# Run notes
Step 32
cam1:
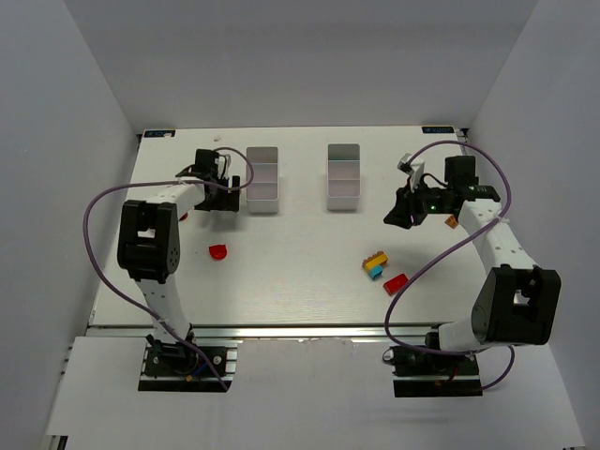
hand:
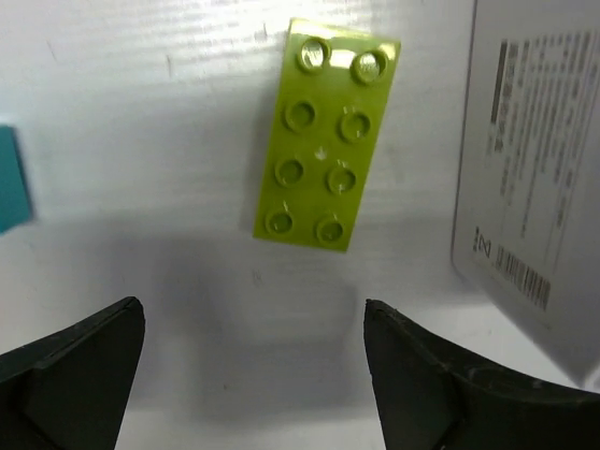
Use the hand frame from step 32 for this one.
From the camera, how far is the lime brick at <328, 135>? 12.3cm
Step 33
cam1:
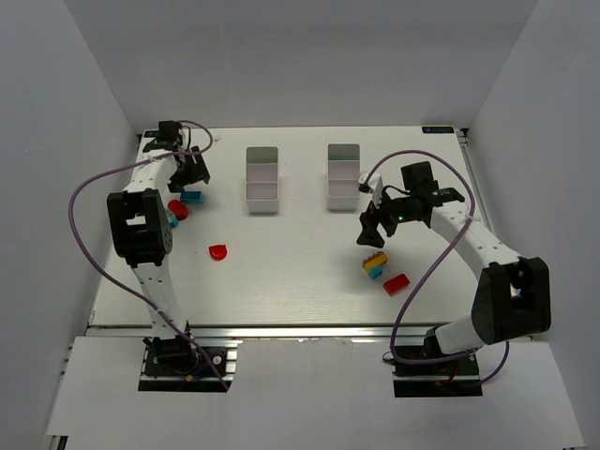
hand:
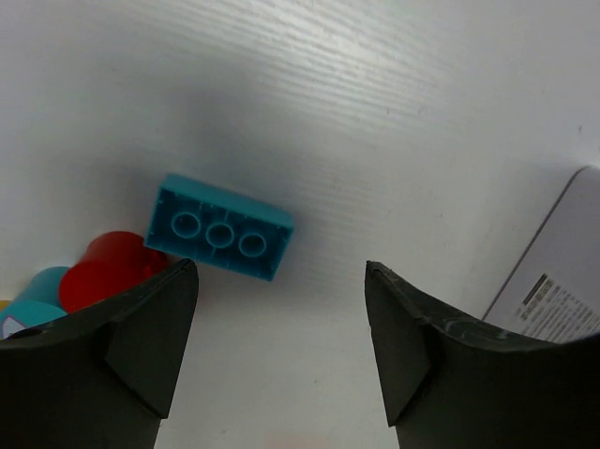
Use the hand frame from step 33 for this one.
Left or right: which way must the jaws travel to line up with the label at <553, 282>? right
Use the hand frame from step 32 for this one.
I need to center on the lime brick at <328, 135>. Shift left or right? right
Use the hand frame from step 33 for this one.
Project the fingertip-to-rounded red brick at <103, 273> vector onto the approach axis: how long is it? 0.6cm
